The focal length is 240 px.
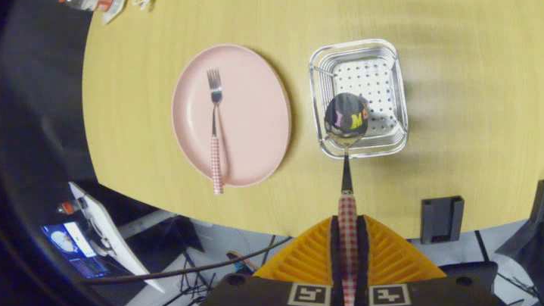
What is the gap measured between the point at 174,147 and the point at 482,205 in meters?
0.494

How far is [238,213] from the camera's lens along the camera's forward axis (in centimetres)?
38.8

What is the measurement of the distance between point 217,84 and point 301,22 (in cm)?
15.7

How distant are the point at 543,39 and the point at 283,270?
412mm

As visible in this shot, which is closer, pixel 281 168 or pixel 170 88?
pixel 281 168

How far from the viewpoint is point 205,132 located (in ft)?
1.229

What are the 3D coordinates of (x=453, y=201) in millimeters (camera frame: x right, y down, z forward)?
(213, 80, 235)

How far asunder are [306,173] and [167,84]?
30.0 centimetres

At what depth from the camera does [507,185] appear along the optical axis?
204 millimetres

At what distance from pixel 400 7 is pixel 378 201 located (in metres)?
0.288

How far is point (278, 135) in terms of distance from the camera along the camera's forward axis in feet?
1.047

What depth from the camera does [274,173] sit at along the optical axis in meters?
0.340

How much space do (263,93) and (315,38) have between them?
0.107m

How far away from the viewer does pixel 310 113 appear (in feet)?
0.977

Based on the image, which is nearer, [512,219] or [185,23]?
[512,219]

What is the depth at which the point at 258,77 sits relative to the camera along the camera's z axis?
1.028 feet

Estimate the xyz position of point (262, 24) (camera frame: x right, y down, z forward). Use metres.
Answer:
(-0.025, -0.200, 0.299)

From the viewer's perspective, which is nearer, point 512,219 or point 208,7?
point 512,219

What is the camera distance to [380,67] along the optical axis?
0.764 feet

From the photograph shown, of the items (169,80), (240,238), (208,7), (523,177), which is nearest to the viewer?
(523,177)

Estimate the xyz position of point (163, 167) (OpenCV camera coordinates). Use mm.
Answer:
(-219, 40, 449)

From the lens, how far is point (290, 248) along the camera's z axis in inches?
4.52

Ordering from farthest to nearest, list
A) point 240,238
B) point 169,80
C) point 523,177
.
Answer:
point 240,238
point 169,80
point 523,177
